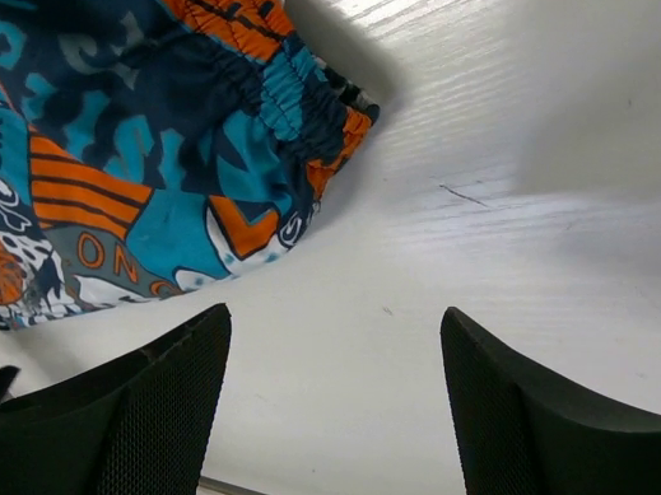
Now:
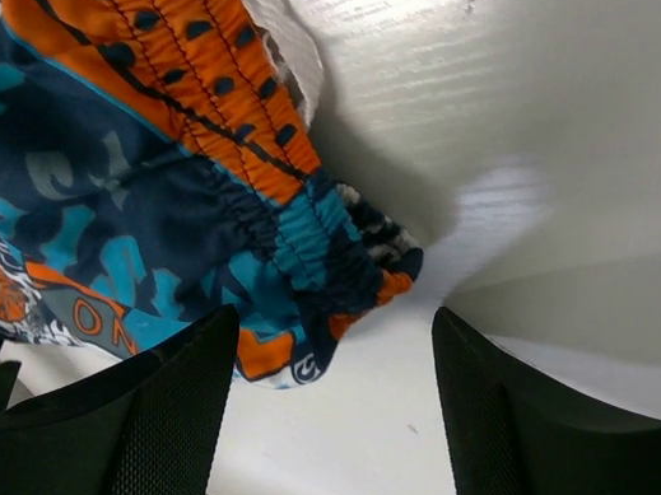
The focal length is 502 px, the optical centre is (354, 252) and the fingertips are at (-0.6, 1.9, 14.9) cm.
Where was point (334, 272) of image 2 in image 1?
[308, 112]
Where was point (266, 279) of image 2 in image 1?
[254, 134]
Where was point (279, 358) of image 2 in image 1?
[266, 233]
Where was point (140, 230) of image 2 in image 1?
[149, 102]
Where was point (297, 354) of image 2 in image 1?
[282, 222]
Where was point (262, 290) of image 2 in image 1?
[251, 147]
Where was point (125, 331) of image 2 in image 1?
[126, 255]
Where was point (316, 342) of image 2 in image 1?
[297, 192]
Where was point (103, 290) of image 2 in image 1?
[115, 172]
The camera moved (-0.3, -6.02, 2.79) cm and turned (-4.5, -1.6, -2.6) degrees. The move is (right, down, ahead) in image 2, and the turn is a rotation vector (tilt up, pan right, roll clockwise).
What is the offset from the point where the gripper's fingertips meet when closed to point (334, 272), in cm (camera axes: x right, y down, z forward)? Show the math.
Match in image 1: (308, 112)
Lens distortion: small
With the camera's turn undone = (308, 112) rotated by (4.5, 1.6, 2.6) degrees = (329, 67)
Shift in y = 67 - 272 = -205 px
Pixels from centre = 67 - 252 = -185 px
Depth = (focal length · move down - pixels from centre · move ahead) / shift = (502 · (-6.02) - (-185) · 2.79) / (-205) = (-3022.04 - (-516.15)) / (-205) = -2505.89 / (-205) = 12.2 cm
Right of the camera = (x - centre x) · depth / focal length = (334 - 354) · 12.2 / 502 = -0.5 cm
Down from the camera = (y - centre y) · depth / focal length = (272 - 252) · 12.2 / 502 = 0.5 cm
Offset = (right, down, depth) - fingertips = (-0.5, 0.5, 12.2) - (-0.6, 1.9, 14.9) = (0.1, -1.4, -2.7) cm
Between the fingers? no
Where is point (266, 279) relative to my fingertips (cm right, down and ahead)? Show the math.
Match in image 1: (254, 134)
Lens distortion: small
With the camera's turn undone = (254, 134) rotated by (4.5, 1.6, 2.6) degrees = (273, 88)
Shift in y = 88 - 279 = -191 px
Pixels from centre = 88 - 252 = -164 px
Depth = (focal length · move down - pixels from centre · move ahead) / shift = (502 · (-6.02) - (-164) · 2.79) / (-191) = (-3022.04 - (-457.56)) / (-191) = -2564.48 / (-191) = 13.4 cm
Right of the camera = (x - centre x) · depth / focal length = (266 - 354) · 13.4 / 502 = -2.3 cm
Down from the camera = (y - centre y) · depth / focal length = (279 - 252) · 13.4 / 502 = 0.7 cm
Offset = (right, down, depth) - fingertips = (-2.3, 0.7, 13.4) - (-0.6, 1.9, 14.9) = (-1.7, -1.2, -1.5) cm
Between the fingers? no
